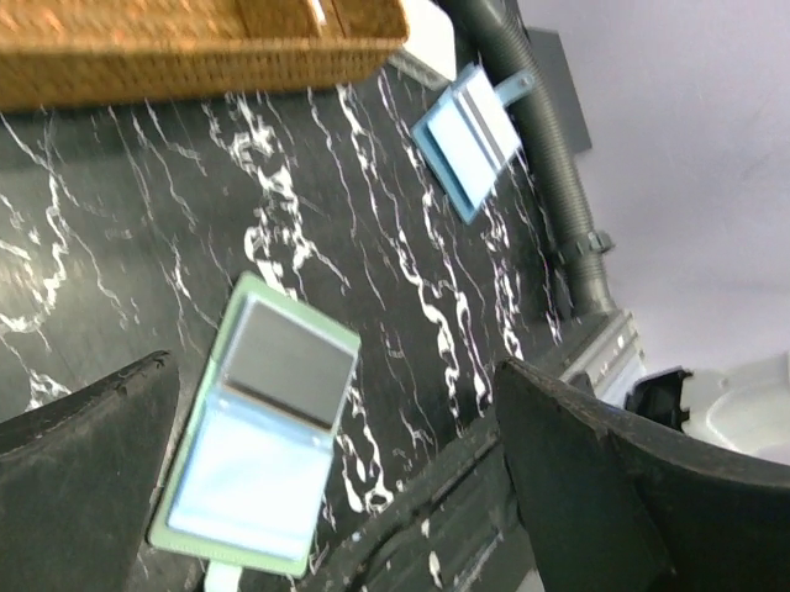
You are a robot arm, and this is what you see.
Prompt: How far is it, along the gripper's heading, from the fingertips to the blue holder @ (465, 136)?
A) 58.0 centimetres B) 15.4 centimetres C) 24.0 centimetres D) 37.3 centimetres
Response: D

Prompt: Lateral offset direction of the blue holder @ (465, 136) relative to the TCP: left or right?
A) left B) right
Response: B

